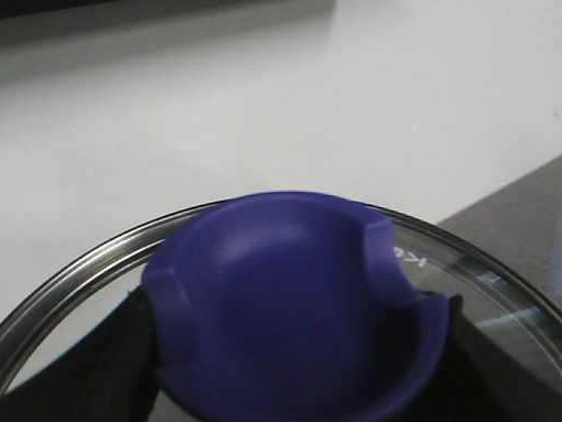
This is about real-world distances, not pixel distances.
Now find how far pixel (376,58) is from pixel (314,0). No need to be exact.
Looks like 0.09 meters.
Of pixel (256,212) and pixel (503,305), which lies nearer to the camera?
Pixel (256,212), it seems.
closer one? pixel (403,133) / pixel (314,0)
Pixel (314,0) sits closer.
